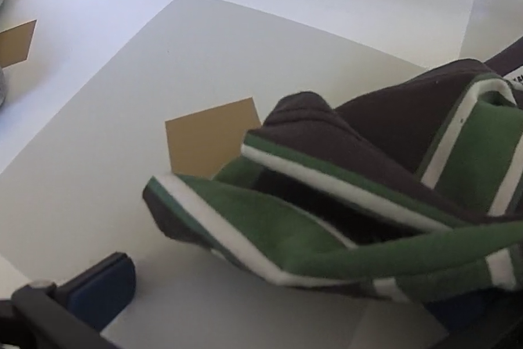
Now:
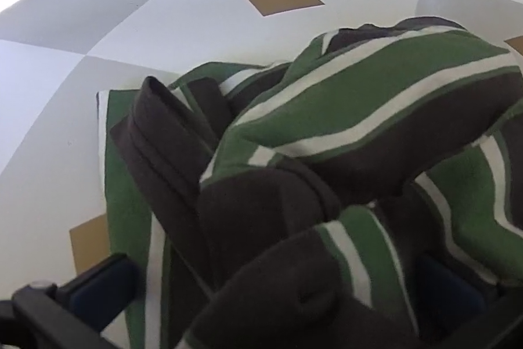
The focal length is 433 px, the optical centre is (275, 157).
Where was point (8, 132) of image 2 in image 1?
[106, 42]
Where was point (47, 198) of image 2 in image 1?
[144, 96]
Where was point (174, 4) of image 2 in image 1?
out of view
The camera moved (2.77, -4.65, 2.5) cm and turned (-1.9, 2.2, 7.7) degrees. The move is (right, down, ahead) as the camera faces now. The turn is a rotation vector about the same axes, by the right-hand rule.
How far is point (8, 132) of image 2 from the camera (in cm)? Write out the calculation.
Same point in image 1: (106, 42)
Lens distortion: too large to triangulate
Depth by eye ≈ 20.2 cm
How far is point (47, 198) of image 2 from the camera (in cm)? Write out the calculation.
Same point in image 1: (144, 96)
Lens distortion: too large to triangulate
Depth by eye ≈ 17.8 cm
